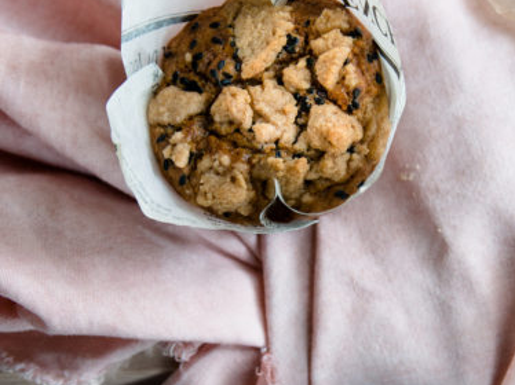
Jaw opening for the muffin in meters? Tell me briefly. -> The estimated width of the muffin is 0.068 meters.
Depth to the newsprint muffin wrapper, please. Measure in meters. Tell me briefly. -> Looking through the camera, the newsprint muffin wrapper is about 0.401 meters away.
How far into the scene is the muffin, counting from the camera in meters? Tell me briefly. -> The distance from the camera to the muffin is 0.389 meters.
